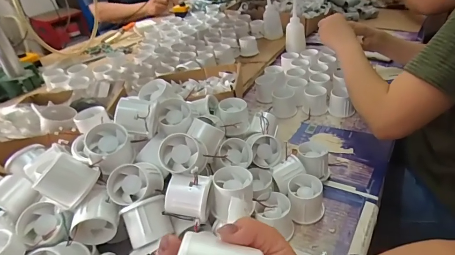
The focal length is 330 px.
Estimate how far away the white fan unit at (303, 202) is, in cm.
48.7
